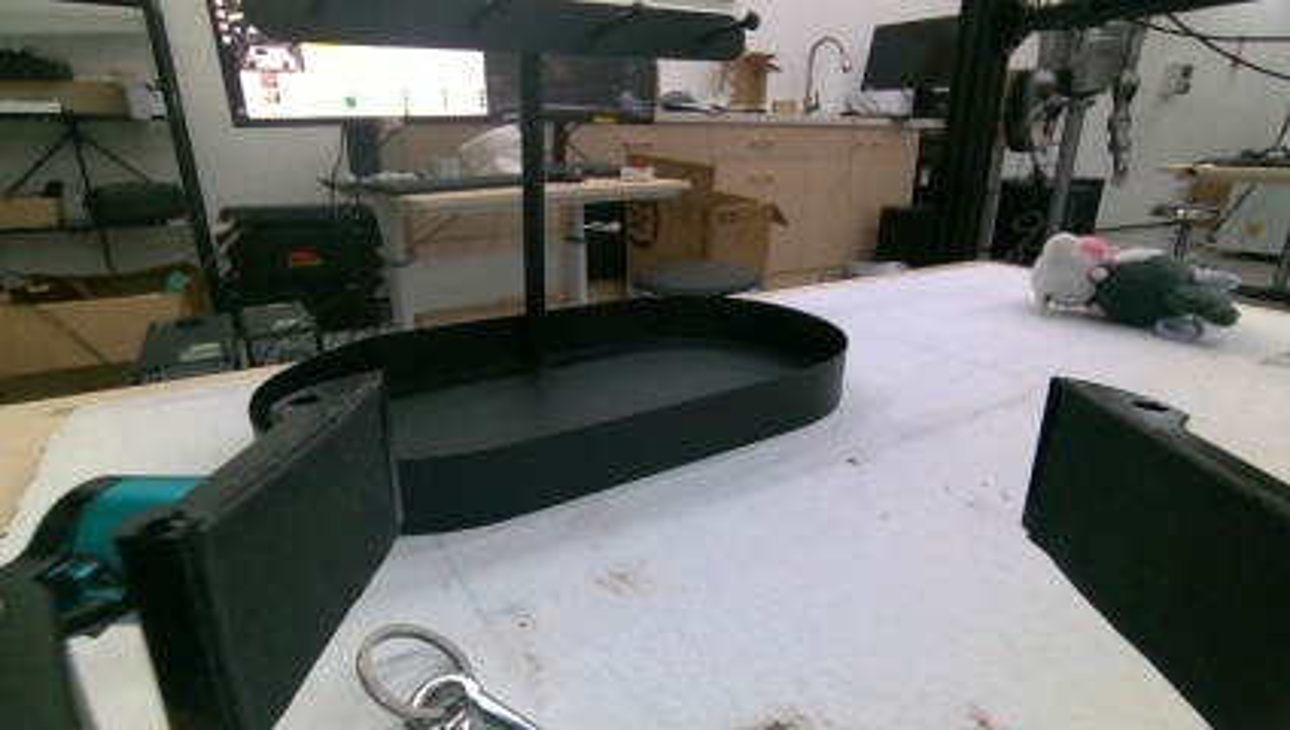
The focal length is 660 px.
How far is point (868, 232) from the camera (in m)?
3.49
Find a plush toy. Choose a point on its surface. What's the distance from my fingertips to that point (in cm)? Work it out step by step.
Where the fingertips would meet: pixel (701, 408), depth ≈ 11.4 cm
Plush toy: pixel (1136, 284), depth ≈ 47.8 cm
Forward = object depth - fingertip depth = 47.8 - 11.4 = 36.4 cm
Right of the fingertips ≈ 34.9 cm
Down from the fingertips ≈ -6.6 cm
Straight-line distance = √(forward² + right² + down²) = √(36.4² + 34.9² + (-6.6)²) = 50.9 cm
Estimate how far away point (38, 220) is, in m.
2.19
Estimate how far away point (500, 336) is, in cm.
38.1
